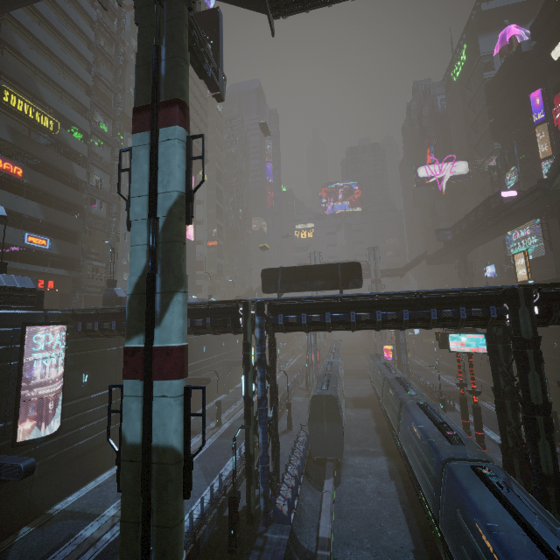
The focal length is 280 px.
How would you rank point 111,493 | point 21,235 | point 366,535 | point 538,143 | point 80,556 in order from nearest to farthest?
point 80,556, point 366,535, point 111,493, point 21,235, point 538,143

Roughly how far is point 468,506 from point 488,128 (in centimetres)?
8270

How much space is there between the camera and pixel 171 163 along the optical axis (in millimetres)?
10125

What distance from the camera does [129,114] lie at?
144 ft

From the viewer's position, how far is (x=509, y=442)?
15141 millimetres

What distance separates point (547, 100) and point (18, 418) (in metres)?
70.4

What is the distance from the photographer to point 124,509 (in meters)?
8.95

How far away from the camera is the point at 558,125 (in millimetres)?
37938

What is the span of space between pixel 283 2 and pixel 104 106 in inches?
1292

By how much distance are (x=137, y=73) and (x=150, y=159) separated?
12.7 feet

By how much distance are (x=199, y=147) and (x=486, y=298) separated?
58131 mm

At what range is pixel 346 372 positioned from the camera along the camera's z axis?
60.1 m

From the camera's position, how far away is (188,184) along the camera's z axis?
10211mm

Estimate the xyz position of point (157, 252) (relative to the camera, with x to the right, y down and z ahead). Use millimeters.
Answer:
(-4611, -1041, 10578)

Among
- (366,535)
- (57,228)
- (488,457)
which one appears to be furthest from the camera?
(57,228)

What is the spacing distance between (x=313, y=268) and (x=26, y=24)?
3599cm

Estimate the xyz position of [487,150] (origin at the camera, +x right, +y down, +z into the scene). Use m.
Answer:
(49.63, -31.03, 66.88)

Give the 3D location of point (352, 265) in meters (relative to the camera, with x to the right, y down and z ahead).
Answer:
(5.43, -1.09, 21.05)

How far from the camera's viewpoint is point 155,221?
1008cm

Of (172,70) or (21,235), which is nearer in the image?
(172,70)

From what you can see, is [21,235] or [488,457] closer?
[488,457]

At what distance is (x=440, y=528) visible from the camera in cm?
1198

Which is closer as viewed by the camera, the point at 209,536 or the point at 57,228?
the point at 209,536
